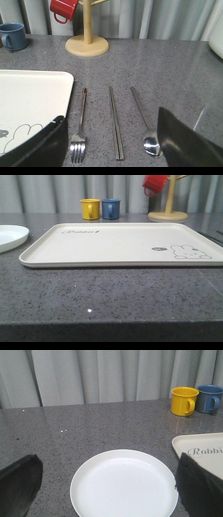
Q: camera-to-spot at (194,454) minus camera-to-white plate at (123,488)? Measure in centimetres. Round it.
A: about 7 cm
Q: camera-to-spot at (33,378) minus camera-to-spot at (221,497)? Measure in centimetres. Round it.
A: about 59 cm
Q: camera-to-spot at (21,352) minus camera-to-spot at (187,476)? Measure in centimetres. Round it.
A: about 50 cm
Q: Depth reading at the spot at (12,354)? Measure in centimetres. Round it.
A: about 59 cm
